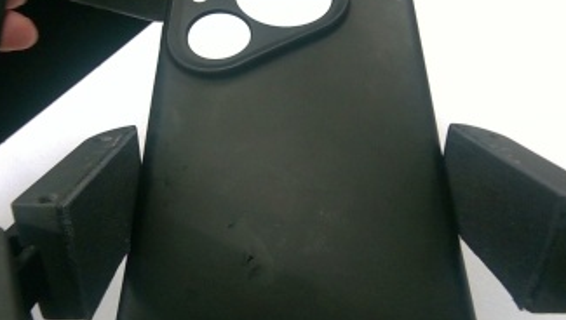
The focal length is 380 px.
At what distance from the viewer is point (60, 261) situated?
0.196 feet

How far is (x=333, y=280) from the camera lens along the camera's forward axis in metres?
0.070

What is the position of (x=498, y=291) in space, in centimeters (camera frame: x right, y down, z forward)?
(8.4, 5.1, 15.1)

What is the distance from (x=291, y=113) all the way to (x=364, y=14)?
38mm

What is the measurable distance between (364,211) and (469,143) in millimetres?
28

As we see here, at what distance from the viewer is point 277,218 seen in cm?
7.4

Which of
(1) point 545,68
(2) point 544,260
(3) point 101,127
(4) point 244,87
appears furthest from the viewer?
(3) point 101,127

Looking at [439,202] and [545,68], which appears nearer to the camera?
[439,202]

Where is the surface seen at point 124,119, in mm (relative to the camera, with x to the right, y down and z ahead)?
(-139, -36, 324)

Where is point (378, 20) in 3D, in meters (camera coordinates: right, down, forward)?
(0.025, -0.037, 0.100)

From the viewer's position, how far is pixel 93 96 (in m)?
0.371

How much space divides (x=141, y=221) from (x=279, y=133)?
34 mm

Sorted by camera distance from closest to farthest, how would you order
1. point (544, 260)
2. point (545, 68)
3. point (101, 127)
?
point (544, 260)
point (545, 68)
point (101, 127)

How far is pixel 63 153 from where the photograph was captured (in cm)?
31.8

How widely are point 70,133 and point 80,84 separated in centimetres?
8.7

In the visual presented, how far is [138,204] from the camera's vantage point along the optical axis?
0.080 meters

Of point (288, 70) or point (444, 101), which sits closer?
point (288, 70)

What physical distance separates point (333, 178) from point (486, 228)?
0.033 metres

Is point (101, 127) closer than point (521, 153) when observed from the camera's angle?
No

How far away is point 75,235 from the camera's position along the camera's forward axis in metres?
0.060

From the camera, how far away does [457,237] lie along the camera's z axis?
0.080 metres

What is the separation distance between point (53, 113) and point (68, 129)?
5.0cm

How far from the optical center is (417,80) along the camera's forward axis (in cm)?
9.2
